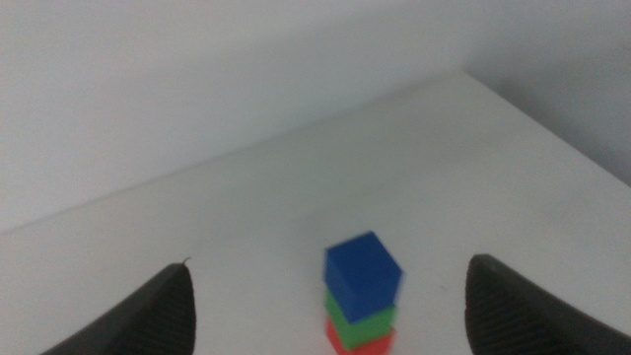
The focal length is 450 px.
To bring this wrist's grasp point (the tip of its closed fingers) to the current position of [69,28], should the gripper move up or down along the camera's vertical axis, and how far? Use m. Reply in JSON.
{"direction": "up", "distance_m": 0.191}

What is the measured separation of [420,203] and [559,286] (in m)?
0.200

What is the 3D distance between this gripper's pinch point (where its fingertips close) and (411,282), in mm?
459

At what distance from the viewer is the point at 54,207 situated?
60.8 cm

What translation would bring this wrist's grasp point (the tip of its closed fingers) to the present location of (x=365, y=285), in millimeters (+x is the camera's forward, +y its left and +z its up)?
(255, -38, -59)

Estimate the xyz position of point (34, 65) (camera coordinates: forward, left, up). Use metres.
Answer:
(0.483, 0.302, 0.121)

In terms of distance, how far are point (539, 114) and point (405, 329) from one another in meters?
0.644

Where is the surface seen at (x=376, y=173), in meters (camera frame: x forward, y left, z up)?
(0.695, -0.095, 0.007)

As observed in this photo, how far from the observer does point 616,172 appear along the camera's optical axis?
826 mm

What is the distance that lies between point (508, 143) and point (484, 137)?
38mm

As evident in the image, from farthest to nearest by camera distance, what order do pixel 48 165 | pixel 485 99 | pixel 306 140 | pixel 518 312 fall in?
pixel 485 99 > pixel 306 140 > pixel 48 165 > pixel 518 312

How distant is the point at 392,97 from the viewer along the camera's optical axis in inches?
33.04

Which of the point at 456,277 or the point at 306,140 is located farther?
the point at 306,140

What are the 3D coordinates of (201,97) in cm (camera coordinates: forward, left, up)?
(63.2, 16.0, 11.4)

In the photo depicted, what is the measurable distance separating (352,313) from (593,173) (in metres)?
0.517

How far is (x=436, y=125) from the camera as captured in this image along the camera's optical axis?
30.68 inches

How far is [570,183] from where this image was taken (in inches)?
26.66

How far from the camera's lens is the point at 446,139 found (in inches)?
29.55

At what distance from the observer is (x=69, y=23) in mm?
477

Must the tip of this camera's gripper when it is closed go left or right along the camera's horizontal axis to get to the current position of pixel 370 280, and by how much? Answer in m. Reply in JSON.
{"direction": "right", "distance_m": 0.043}

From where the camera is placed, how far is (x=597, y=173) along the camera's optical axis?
69.8 cm

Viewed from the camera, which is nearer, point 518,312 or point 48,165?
point 518,312

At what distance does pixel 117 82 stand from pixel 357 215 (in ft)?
1.171

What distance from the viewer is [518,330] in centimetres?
9.3

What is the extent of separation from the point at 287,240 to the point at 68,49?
0.342 meters

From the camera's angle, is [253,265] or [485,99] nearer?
[253,265]

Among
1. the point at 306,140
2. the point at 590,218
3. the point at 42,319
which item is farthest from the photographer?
the point at 306,140
